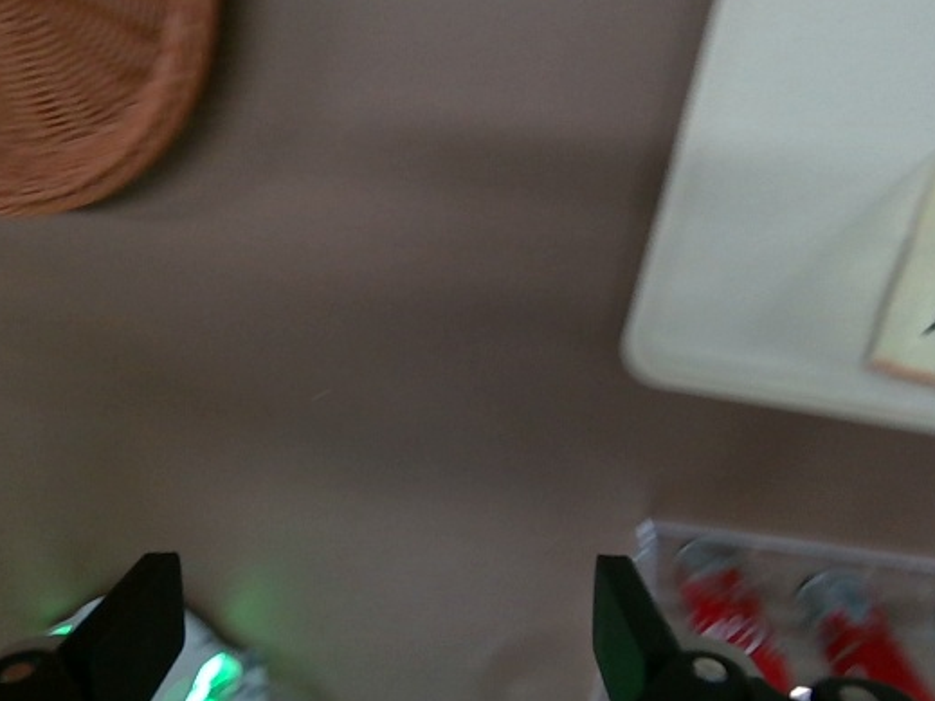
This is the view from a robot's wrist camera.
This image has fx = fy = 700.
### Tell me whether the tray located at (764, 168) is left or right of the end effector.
Right, that's it.

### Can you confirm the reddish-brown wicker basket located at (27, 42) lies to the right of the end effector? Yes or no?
no

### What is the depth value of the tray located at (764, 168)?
That's 40.4 cm.

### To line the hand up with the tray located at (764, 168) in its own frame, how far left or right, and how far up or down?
You'd move 19.8 cm right and 11.0 cm up.

